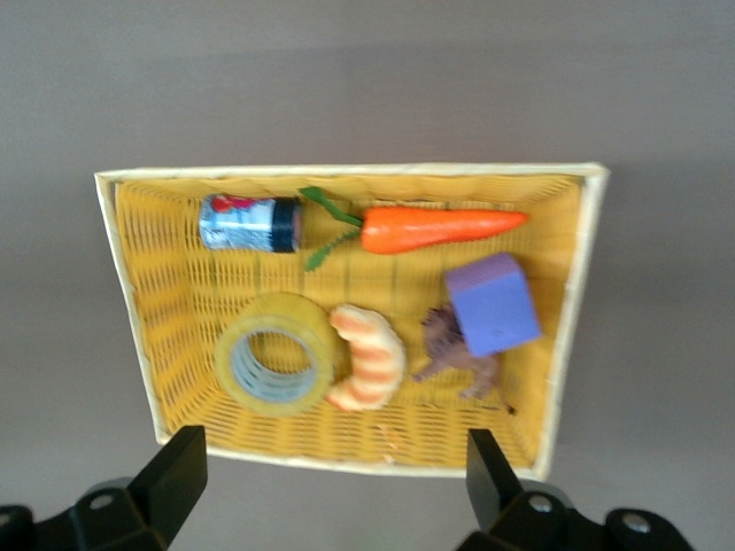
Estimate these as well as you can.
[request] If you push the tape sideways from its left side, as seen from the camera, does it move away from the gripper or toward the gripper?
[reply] toward the gripper
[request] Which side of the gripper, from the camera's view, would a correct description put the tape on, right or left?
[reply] left
